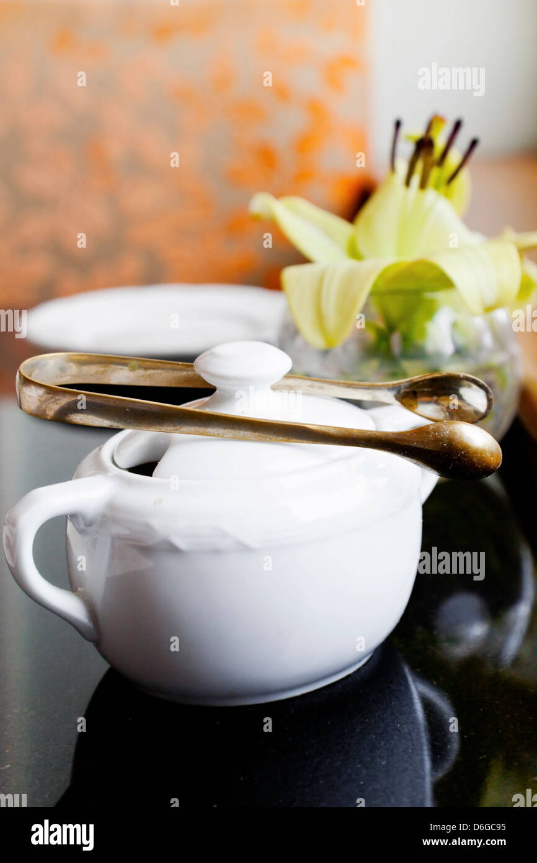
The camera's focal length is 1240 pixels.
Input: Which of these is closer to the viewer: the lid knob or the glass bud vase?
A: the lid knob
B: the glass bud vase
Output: A
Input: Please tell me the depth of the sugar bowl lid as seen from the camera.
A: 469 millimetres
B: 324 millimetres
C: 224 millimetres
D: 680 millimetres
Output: B
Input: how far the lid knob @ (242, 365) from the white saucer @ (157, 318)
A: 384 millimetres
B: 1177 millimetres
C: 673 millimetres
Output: A
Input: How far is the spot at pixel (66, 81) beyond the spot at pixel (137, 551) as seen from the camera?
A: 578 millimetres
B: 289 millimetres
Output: A
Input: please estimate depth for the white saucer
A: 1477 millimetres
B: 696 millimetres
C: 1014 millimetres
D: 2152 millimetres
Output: B
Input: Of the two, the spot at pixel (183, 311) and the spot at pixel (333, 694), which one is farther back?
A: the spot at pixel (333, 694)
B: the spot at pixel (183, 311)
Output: B
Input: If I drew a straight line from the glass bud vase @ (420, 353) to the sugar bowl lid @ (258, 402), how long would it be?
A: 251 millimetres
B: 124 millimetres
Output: B
